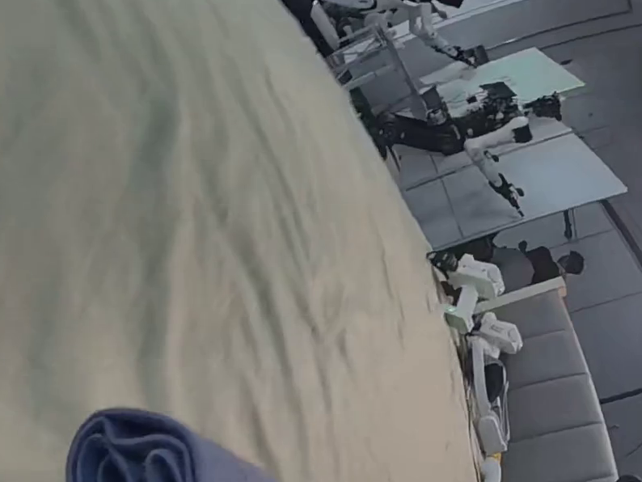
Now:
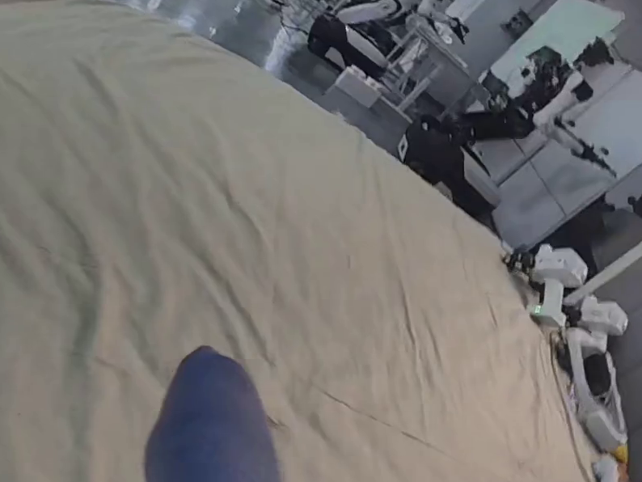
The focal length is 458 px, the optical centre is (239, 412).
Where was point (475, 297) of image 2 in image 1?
[417, 280]
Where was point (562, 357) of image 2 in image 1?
[463, 359]
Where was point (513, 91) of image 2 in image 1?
[453, 112]
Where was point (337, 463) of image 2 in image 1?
[359, 403]
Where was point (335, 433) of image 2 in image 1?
[355, 370]
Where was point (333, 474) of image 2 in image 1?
[357, 414]
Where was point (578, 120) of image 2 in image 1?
[503, 157]
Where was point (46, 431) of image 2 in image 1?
[100, 255]
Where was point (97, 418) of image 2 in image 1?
[165, 263]
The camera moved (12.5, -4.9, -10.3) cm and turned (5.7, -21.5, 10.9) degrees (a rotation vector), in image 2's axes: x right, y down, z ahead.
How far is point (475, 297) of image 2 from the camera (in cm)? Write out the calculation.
Match in image 1: (417, 280)
Lens distortion: too large to triangulate
Estimated depth ≈ 75.1 cm
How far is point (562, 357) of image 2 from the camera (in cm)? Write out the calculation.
Match in image 1: (463, 359)
Lens distortion: too large to triangulate
Estimated depth ≈ 89.2 cm
